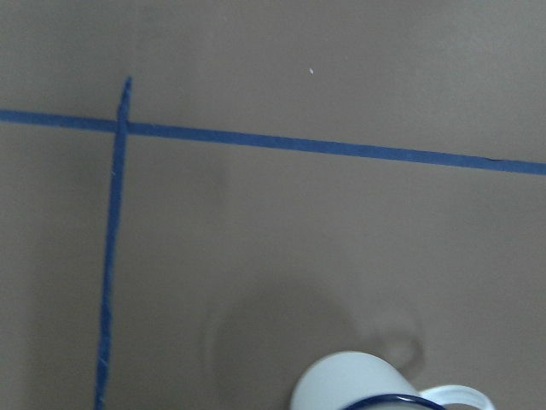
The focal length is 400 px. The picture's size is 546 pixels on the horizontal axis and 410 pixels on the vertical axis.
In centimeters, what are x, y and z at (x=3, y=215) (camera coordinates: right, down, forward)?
(-21.4, 0.7, 31.4)

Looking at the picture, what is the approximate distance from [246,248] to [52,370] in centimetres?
17.8

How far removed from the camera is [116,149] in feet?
1.045

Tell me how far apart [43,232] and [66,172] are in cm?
5.1

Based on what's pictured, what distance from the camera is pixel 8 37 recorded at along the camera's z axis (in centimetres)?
32.0

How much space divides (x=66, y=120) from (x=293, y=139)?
183 mm

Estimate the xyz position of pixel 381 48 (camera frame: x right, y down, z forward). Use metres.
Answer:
(0.089, -0.131, 0.327)

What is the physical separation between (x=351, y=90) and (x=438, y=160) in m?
0.091

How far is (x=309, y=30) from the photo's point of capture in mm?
326

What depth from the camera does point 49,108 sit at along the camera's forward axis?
1.046 feet

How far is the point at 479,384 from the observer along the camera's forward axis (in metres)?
0.318

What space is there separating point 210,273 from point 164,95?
149 millimetres

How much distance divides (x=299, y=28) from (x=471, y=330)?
28.3 centimetres

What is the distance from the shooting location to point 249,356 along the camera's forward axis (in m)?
0.314

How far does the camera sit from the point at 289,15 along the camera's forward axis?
0.326m

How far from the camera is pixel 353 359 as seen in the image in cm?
30.1

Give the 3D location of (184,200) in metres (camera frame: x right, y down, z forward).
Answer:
(-0.071, -0.006, 0.318)

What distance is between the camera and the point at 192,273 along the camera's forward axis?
315 millimetres
